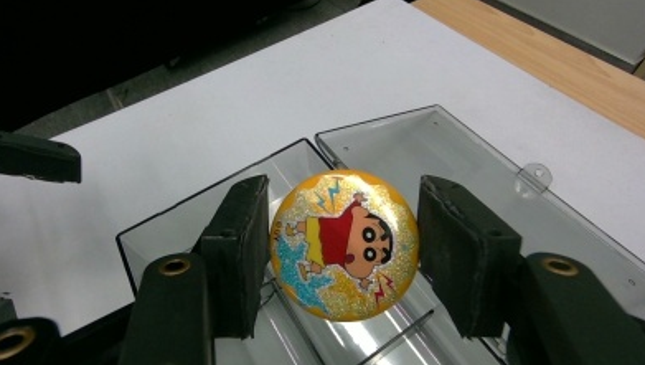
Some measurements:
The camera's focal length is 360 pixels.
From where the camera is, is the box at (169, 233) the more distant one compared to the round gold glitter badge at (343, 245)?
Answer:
Yes.
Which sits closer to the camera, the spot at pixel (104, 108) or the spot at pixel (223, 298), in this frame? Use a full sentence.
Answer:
Depth-wise, of the spot at pixel (104, 108) and the spot at pixel (223, 298), the nearer is the spot at pixel (223, 298).
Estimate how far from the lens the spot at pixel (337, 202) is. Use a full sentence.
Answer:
The scene depth at the spot at pixel (337, 202) is 87 millimetres.
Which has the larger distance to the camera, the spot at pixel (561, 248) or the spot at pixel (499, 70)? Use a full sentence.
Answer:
Between the spot at pixel (499, 70) and the spot at pixel (561, 248), the one that lies farther from the camera is the spot at pixel (499, 70).
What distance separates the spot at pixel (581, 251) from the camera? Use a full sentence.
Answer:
The spot at pixel (581, 251) appears at a camera distance of 216 millimetres.
